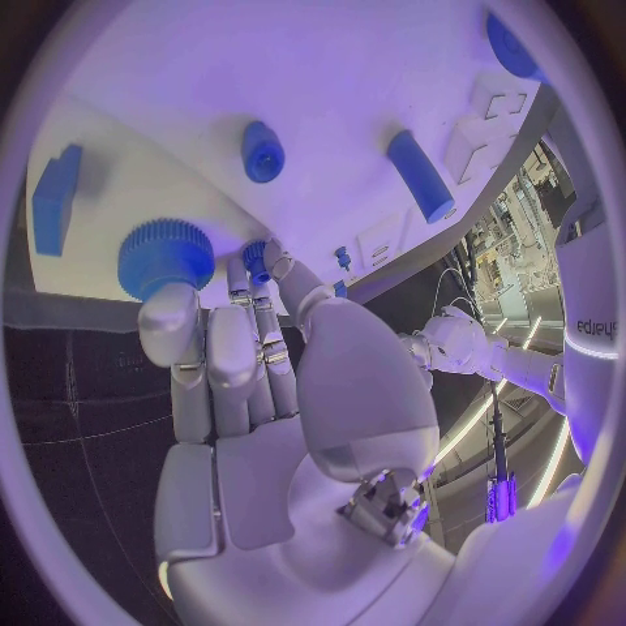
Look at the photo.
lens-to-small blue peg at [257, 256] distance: 12 centimetres
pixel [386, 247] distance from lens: 21 centimetres
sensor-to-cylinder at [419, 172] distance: 6 centimetres
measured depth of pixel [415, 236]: 23 centimetres
